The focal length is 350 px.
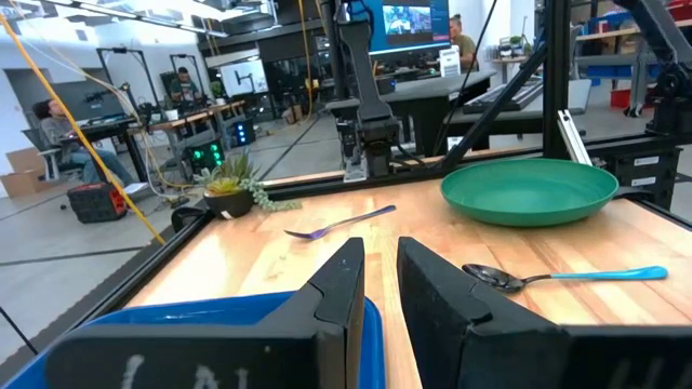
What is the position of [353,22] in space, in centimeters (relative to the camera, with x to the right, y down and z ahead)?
(0.9, -40.2, 79.7)

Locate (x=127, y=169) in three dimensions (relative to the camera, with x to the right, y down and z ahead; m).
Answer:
(-2.914, -0.377, 4.557)

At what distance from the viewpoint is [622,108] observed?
14.115 ft

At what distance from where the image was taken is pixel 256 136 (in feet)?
19.064

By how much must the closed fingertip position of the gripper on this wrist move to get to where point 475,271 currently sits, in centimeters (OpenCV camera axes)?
(12.8, 6.2, 27.2)

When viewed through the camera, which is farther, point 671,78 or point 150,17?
point 150,17

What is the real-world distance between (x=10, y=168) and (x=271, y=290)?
643.7cm

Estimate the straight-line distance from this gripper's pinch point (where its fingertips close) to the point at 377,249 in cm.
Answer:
40.1

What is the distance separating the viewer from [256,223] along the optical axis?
2.215 feet

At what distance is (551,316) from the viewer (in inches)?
12.83

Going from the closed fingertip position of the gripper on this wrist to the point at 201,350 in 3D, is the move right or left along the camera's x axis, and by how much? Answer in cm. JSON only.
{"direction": "left", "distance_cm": 2.5}

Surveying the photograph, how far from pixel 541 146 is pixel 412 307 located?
797mm

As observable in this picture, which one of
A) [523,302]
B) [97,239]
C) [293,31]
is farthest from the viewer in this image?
[293,31]

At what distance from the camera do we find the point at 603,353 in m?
0.035

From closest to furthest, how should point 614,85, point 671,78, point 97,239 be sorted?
1. point 671,78
2. point 97,239
3. point 614,85

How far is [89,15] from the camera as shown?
443.4cm

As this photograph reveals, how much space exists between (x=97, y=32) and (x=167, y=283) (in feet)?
18.155

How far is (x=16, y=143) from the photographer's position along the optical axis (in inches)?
191.43

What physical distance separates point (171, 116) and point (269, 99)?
5.359 ft

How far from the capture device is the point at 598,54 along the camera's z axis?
4592mm

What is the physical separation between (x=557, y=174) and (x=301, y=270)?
17.99 inches

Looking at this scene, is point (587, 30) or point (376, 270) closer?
point (376, 270)

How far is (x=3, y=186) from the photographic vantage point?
4.886 m

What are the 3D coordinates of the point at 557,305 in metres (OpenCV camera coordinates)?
(0.203, 0.105, 0.338)

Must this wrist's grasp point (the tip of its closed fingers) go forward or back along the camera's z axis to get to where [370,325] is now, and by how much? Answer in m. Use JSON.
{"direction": "forward", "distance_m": 0.225}

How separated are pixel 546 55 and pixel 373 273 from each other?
54.4cm

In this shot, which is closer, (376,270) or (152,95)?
(376,270)
